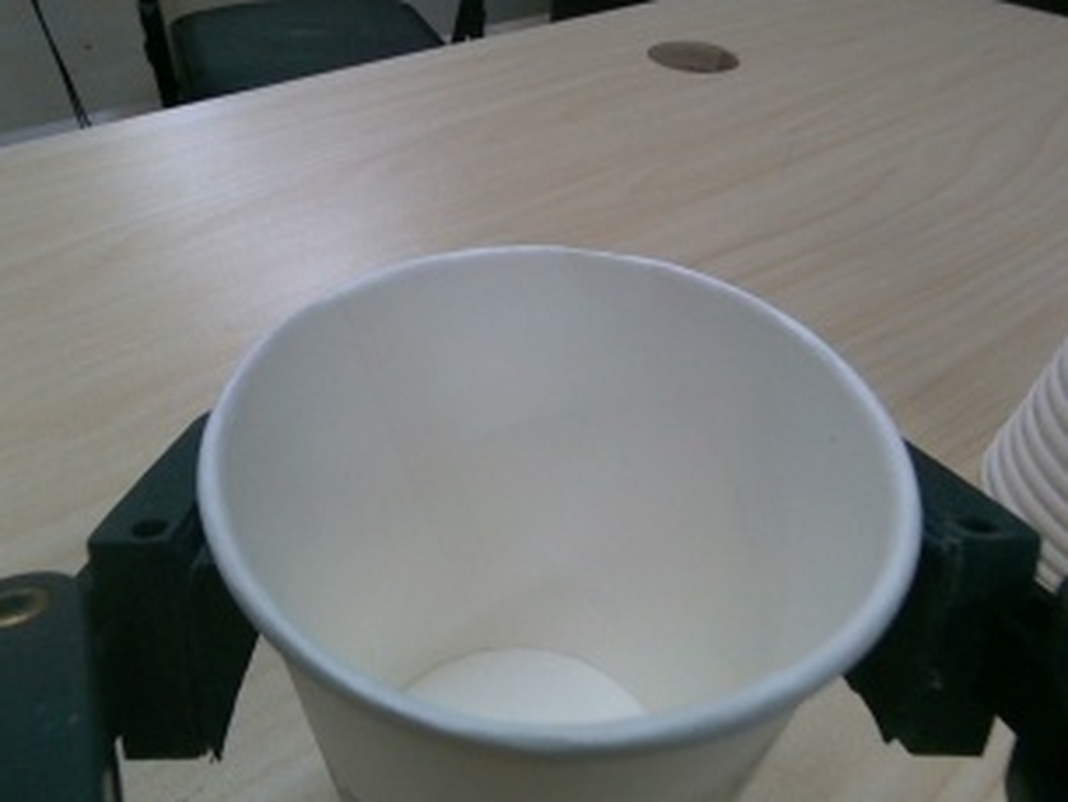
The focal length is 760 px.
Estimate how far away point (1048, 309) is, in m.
0.245
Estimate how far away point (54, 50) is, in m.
1.153
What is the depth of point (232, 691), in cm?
8.0
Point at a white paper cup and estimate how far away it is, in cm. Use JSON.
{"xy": [558, 485], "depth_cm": 10.7}
